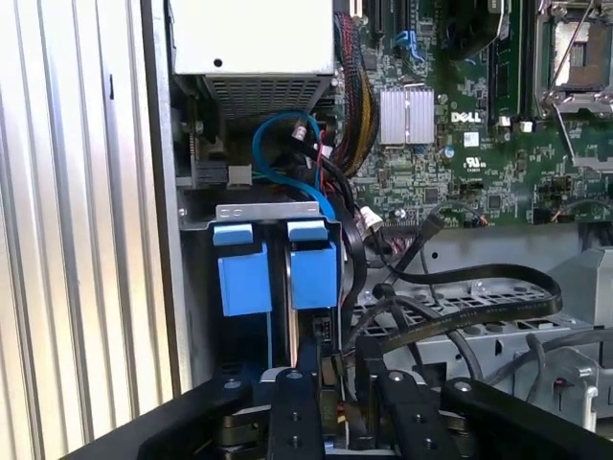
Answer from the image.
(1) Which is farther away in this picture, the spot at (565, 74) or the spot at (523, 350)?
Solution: spot at (565, 74)
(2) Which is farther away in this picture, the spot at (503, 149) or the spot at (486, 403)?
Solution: spot at (503, 149)
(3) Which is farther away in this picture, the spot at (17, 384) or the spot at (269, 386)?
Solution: spot at (17, 384)
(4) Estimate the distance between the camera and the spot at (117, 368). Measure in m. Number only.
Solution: 0.314
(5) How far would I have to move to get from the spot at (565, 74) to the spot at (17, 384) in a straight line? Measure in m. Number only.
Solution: 0.518
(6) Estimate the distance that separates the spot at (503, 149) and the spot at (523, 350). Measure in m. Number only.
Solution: 0.165
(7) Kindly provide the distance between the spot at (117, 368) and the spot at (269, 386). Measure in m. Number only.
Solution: 0.260
